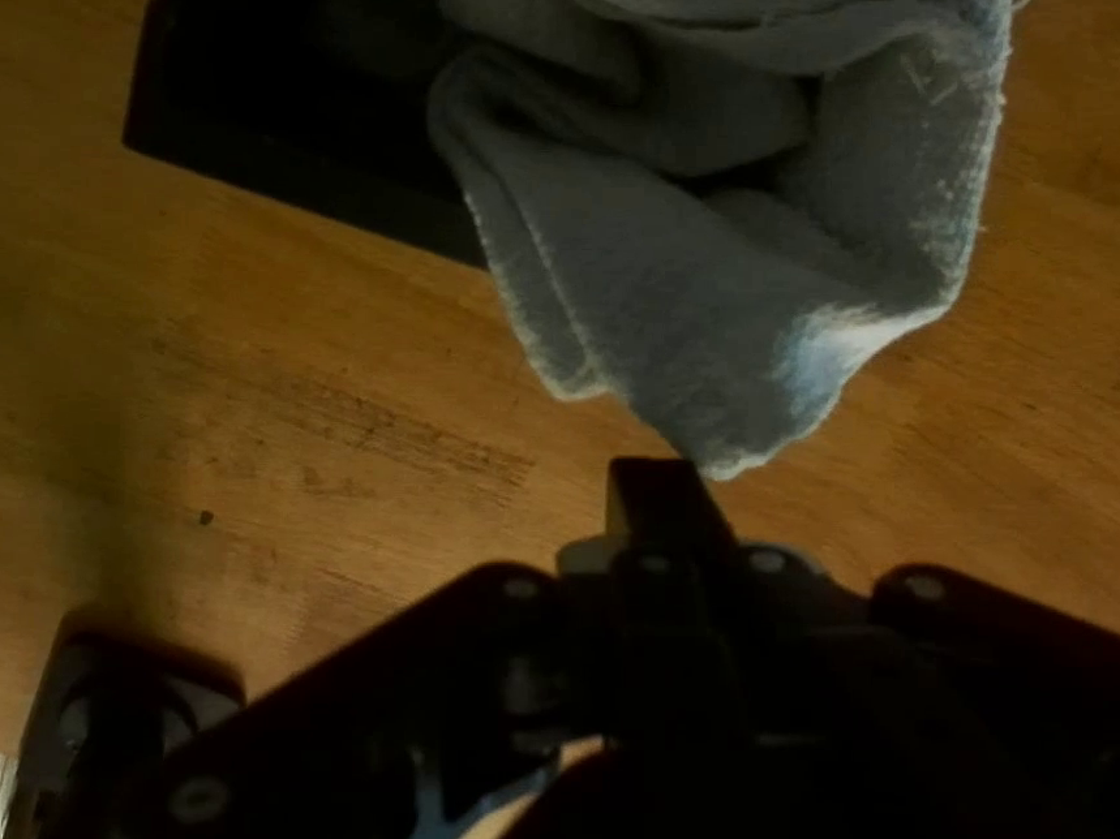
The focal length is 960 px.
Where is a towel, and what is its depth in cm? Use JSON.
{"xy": [712, 113], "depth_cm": 18.4}
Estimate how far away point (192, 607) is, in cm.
37.3
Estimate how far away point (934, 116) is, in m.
0.150
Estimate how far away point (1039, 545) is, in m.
0.351
